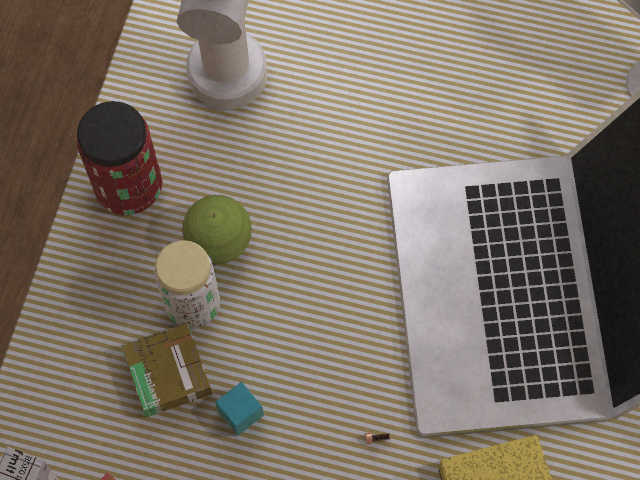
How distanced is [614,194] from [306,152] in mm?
369

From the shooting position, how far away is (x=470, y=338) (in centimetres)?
167.7

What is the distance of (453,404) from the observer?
164.8 centimetres

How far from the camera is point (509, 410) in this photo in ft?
5.395

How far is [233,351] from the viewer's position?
168.7cm

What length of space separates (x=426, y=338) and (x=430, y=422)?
0.319ft

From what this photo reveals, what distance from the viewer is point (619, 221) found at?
164.4 cm

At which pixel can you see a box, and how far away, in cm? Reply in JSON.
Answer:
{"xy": [166, 370], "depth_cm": 165.2}

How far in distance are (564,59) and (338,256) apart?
1.243ft

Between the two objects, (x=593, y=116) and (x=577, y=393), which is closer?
(x=577, y=393)

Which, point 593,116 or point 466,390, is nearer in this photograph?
point 466,390

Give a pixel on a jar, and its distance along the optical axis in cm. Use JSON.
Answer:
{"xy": [187, 284], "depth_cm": 158.8}

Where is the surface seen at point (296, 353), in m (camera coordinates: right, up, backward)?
(-0.027, -0.128, -1.685)

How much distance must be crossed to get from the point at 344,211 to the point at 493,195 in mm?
175

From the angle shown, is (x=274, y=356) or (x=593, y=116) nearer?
(x=274, y=356)

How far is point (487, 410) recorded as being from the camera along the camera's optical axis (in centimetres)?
164.5

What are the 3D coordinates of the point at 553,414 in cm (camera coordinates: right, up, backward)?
(25.7, -19.2, -164.2)

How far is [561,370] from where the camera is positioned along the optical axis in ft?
5.446

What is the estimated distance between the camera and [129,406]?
166.5cm
